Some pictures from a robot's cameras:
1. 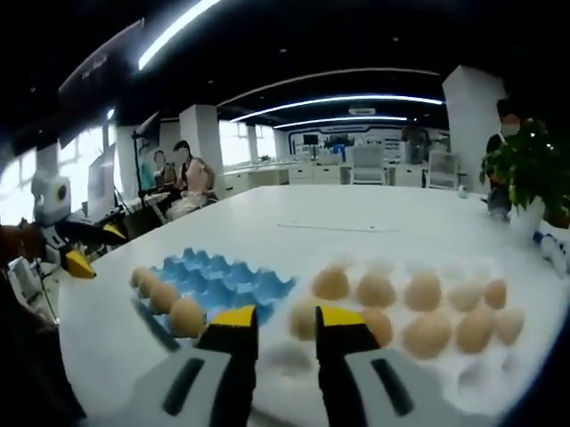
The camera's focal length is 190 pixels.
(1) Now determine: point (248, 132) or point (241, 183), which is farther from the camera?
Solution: Point (248, 132).
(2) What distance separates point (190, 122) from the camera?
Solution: 3.55 m.
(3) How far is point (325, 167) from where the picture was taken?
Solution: 2.53 m.
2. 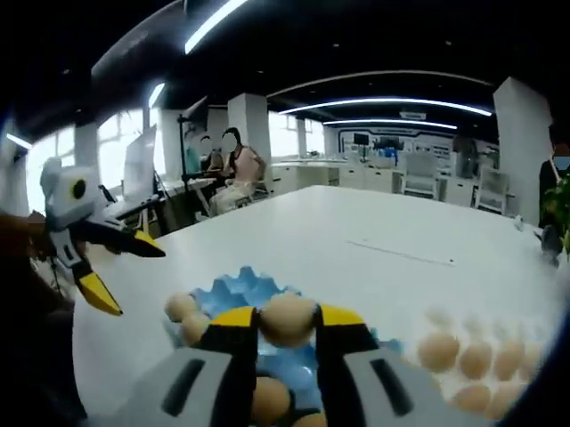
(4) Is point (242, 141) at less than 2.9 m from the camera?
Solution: No.
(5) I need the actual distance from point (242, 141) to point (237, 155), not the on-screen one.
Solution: 2.31 m.
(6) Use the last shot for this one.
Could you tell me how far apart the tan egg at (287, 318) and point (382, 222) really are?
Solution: 0.48 m.
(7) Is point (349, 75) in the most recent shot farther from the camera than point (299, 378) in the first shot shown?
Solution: Yes.
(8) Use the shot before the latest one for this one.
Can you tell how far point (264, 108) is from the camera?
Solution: 4.73 m.
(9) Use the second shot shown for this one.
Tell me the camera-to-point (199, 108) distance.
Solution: 1.35 m.
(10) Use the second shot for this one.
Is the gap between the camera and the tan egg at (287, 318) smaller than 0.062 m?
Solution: No.
